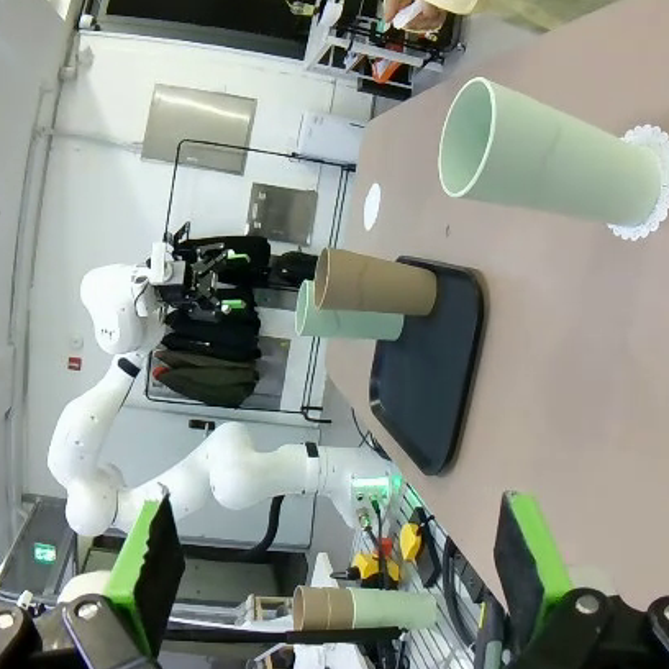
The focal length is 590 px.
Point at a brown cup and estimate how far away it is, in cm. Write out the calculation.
Location: (354, 282)
Edge pixels: (374, 311), (378, 258)
Apparent size = √((378 - 374)² + (311 - 258)²) = 53 px
Real size ≈ 7.0 cm
Distance = focal length · real size / apparent size = 590 · 7.0 / 53 = 77.9 cm
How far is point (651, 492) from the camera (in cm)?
37.6
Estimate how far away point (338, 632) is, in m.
0.911
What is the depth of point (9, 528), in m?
4.318
